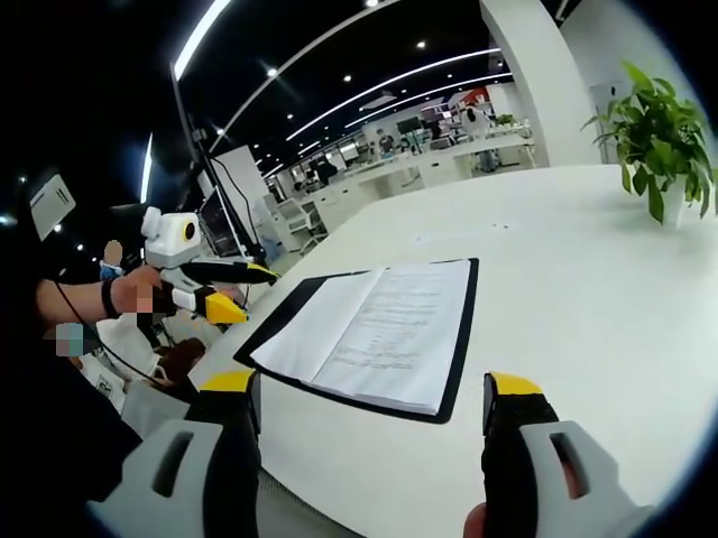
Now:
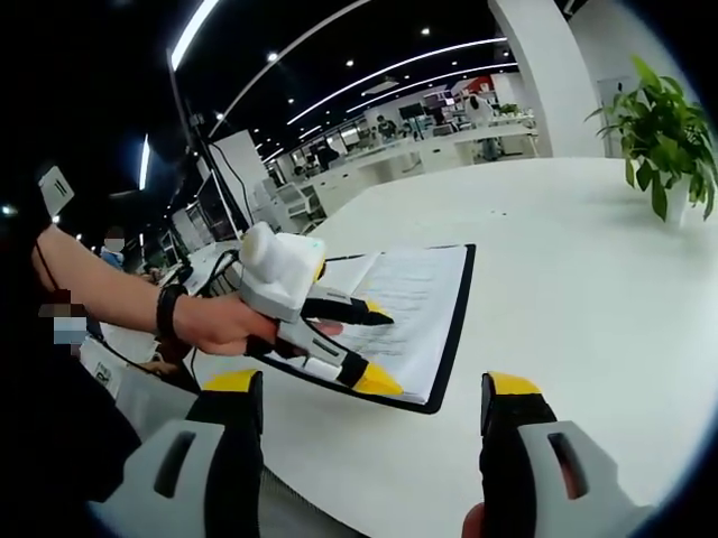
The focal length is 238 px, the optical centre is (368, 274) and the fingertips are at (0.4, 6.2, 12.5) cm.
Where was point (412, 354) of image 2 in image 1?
[421, 367]
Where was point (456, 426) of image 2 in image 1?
[462, 432]
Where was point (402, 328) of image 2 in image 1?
[410, 342]
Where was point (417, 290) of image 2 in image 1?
[424, 305]
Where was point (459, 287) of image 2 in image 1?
[464, 300]
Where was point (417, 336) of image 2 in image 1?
[426, 350]
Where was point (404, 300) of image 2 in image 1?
[411, 315]
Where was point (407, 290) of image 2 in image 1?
[414, 305]
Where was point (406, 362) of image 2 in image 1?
[415, 375]
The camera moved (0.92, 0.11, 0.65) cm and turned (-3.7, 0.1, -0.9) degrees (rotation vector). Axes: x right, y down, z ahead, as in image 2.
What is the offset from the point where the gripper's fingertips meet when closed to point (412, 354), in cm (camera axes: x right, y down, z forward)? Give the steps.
In image 1: (421, 367)
Lens distortion: small
With the camera's turn undone = (421, 367) rotated by (3.7, -0.1, 0.9) degrees = (418, 350)
Parallax in x = 418 - 412 = 6 px, too small to triangulate
Depth by eye: about 26.3 cm
Right of the camera: about 5.1 cm
Down from the camera: about 9.4 cm
From the fingertips = (right, down, depth) - fingertips = (5.1, 9.4, 26.3) - (0.4, 6.2, 12.5) = (4.7, 3.2, 13.8) cm
Between the fingers? no
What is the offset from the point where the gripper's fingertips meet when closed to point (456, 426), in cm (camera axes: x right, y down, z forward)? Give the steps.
In image 1: (462, 432)
Lens distortion: too large to triangulate
Depth by eye: about 18.1 cm
Right of the camera: about 8.3 cm
Down from the camera: about 14.5 cm
From the fingertips = (right, down, depth) - fingertips = (8.3, 14.5, 18.1) - (0.4, 6.2, 12.5) = (7.9, 8.3, 5.6) cm
Between the fingers? no
